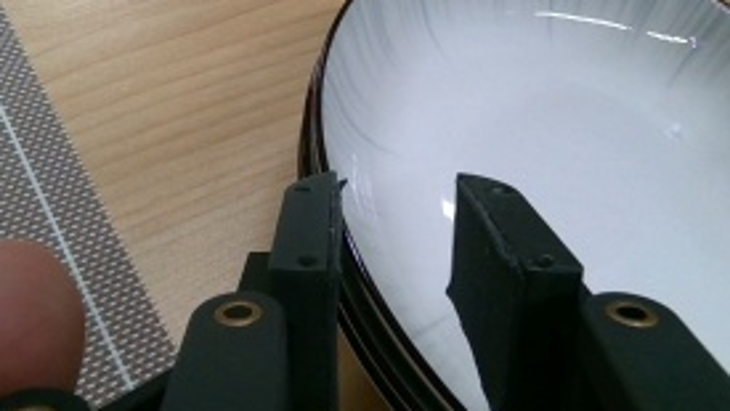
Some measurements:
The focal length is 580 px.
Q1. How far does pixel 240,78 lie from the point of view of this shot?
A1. Approximately 185 millimeters.

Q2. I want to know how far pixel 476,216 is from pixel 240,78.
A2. Approximately 120 millimeters.

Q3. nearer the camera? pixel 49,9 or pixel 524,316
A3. Pixel 524,316.

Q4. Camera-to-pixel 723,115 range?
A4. Approximately 197 millimeters.

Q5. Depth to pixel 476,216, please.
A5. Approximately 90 millimeters.

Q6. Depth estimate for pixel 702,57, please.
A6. Approximately 197 millimeters.

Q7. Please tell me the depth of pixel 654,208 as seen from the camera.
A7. Approximately 190 millimeters.

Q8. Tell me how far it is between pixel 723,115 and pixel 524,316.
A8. Approximately 164 millimeters.

